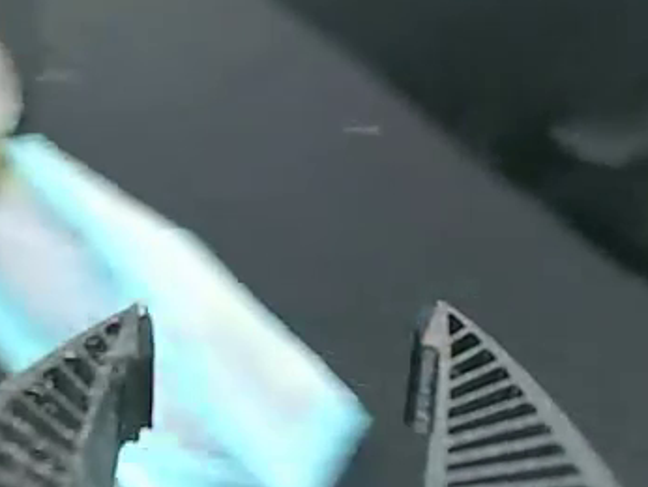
[request] which one closer to camera, pixel 487,175 or pixel 81,474?
[reply] Should be pixel 81,474.
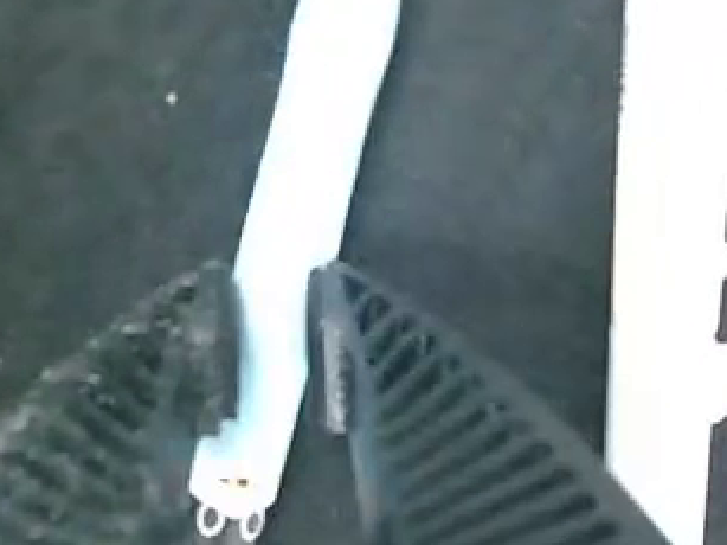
[request] which one closer to camera, the longer white pen at 676,81 or pixel 43,479?
[reply] Should be pixel 43,479.
